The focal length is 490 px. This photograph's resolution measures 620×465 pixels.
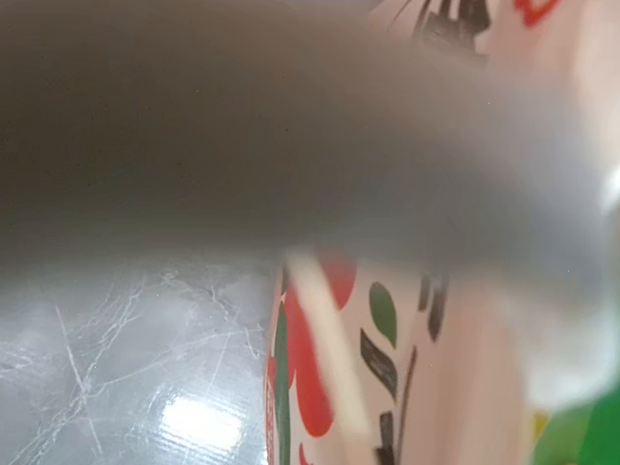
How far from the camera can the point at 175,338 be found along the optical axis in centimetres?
32.8

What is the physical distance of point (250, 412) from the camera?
32.9cm

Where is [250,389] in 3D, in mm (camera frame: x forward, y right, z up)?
(329, -34, -91)

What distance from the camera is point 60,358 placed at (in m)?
0.33

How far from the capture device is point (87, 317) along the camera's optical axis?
1.079 feet

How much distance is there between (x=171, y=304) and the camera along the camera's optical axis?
328 millimetres

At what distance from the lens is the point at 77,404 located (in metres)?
0.33

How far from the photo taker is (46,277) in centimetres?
32.8

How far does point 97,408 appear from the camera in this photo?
33.0 centimetres

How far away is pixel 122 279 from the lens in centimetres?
32.8
